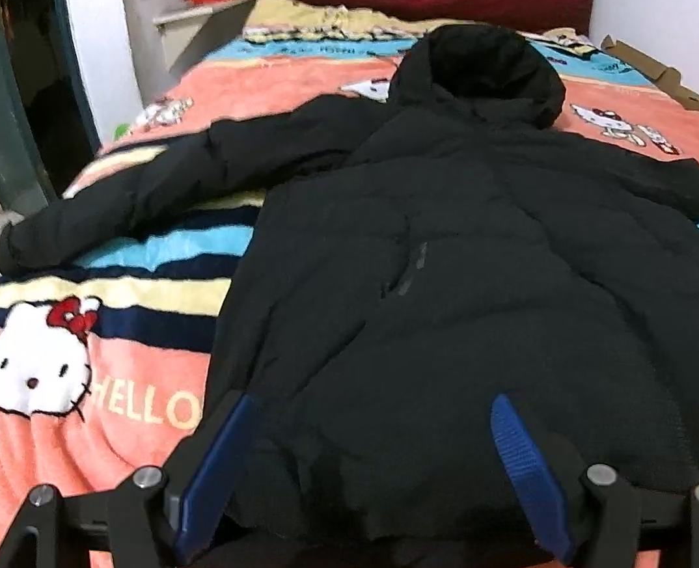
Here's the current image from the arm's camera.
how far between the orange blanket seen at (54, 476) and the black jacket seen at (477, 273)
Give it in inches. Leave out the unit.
13.1

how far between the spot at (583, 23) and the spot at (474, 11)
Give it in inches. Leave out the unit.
21.6

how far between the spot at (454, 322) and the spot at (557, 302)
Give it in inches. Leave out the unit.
2.7

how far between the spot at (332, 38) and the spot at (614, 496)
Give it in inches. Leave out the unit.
55.7

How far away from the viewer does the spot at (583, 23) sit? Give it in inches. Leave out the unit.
51.7

